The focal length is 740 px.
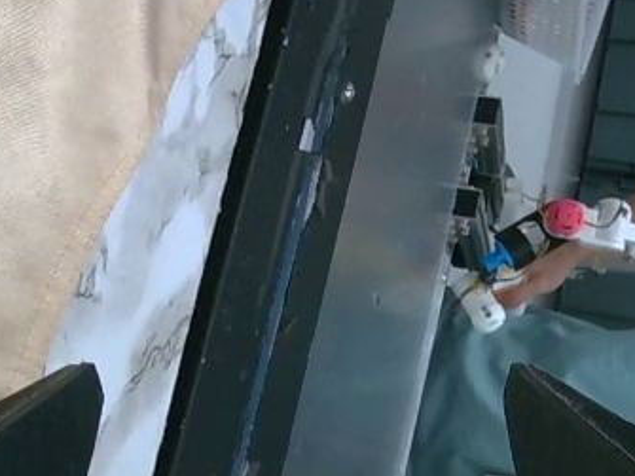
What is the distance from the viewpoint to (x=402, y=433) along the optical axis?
29.27 inches

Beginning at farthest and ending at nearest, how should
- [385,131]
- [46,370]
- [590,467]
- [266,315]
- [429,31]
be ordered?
[429,31] → [385,131] → [266,315] → [46,370] → [590,467]

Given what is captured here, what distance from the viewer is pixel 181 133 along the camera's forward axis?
246 millimetres

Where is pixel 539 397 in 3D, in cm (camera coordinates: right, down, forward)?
(3.8, 2.7, 12.4)

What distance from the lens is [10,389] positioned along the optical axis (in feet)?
0.60

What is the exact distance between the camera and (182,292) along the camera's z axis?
264mm

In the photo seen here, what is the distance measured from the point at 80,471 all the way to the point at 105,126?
0.10 m

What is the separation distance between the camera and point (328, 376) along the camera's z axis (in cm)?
45.1

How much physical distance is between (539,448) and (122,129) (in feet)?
0.47

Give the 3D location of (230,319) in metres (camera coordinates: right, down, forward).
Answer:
(-0.036, 0.034, 0.307)

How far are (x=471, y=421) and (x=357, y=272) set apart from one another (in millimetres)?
577

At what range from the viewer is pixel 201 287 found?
28.1cm

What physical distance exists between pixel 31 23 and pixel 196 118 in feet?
0.28

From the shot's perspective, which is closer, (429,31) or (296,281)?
(296,281)

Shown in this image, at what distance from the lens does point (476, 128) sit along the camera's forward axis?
0.83 m

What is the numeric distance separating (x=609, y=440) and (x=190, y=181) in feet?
0.61

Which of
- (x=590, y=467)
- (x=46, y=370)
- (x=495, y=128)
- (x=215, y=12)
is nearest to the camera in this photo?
(x=590, y=467)

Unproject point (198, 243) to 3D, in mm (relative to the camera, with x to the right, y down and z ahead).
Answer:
(-43, 2, 269)

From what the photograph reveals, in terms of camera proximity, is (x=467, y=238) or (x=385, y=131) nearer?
(x=385, y=131)

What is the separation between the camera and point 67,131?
18.9cm

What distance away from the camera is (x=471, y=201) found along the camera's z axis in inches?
31.90

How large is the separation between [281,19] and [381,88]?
15.3cm
